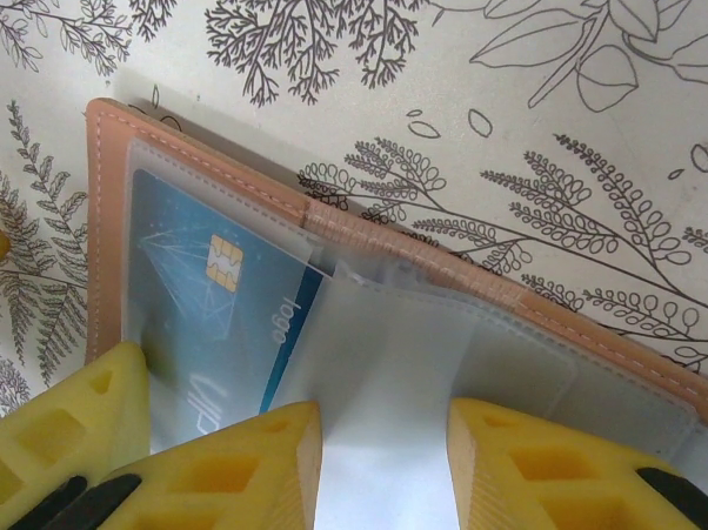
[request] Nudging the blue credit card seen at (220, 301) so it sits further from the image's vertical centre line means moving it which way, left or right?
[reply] Left.
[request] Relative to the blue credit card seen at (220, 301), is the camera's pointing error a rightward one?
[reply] Yes.
